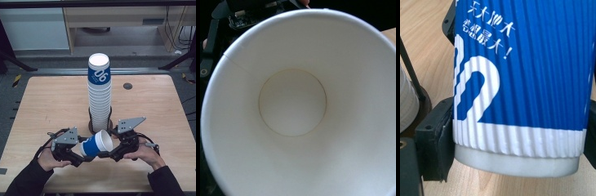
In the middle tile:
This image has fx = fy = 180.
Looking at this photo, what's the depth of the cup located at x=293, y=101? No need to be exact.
Approximately 123 mm.
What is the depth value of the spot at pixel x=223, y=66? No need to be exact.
Approximately 59 mm.
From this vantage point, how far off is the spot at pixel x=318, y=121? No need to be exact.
Approximately 129 mm.
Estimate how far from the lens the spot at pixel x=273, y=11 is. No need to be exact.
Approximately 158 mm.
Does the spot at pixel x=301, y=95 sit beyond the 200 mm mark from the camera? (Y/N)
N.
